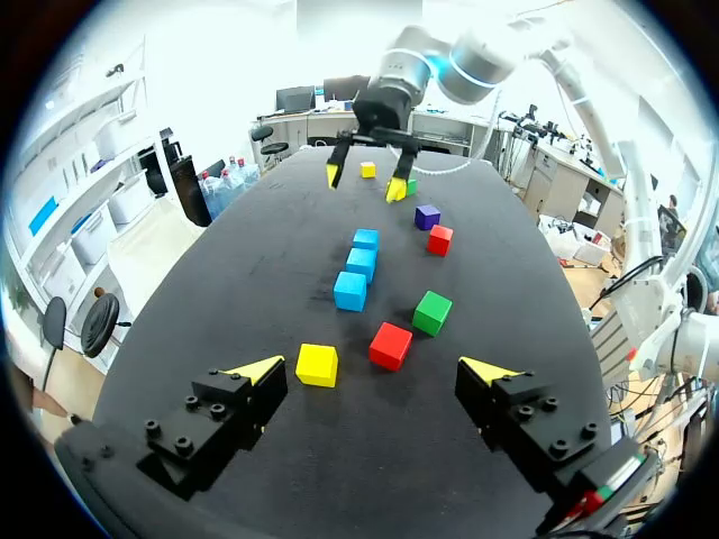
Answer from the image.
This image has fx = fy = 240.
Width of the green cube located at (431, 311) greater than 7 cm?
No.
From the camera, how far is the red cube located at (390, 344)? In cm, please. Digits only.
21
Given the yellow cube located at (317, 365) and the green cube located at (431, 311), return the one closer to the camera.
yellow cube
